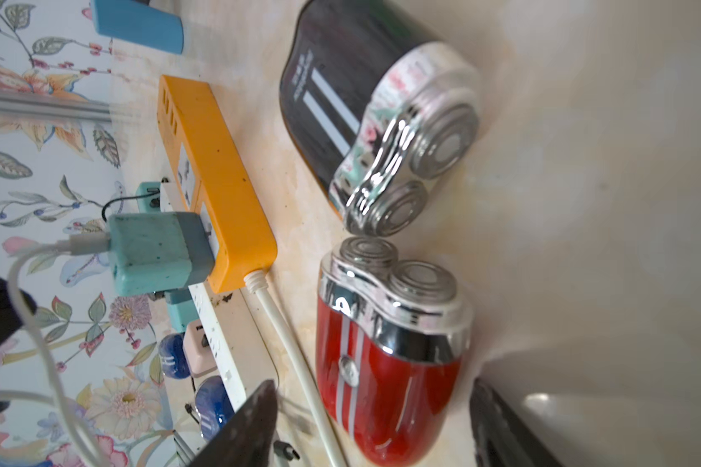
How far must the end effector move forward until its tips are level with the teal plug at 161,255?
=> Something like 7.6 centimeters.
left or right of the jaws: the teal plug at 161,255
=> Left, I think.
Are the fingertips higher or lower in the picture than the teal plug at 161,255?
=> The fingertips are lower in the picture.
